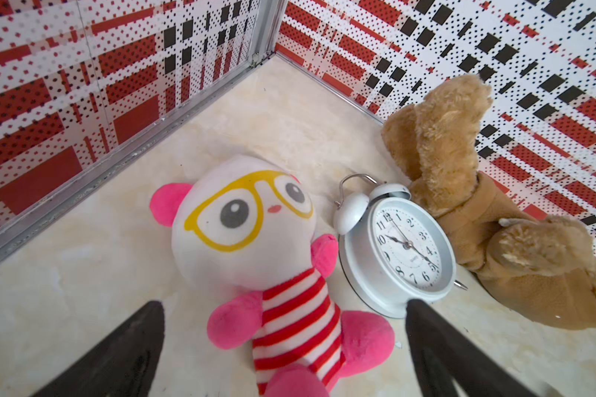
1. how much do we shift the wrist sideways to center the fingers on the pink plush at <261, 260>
Should be 1.4 centimetres to the left.
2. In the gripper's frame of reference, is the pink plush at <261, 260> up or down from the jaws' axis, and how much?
The gripper should go 4.5 centimetres down.
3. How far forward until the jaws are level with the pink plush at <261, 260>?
Looks like 6.9 centimetres.
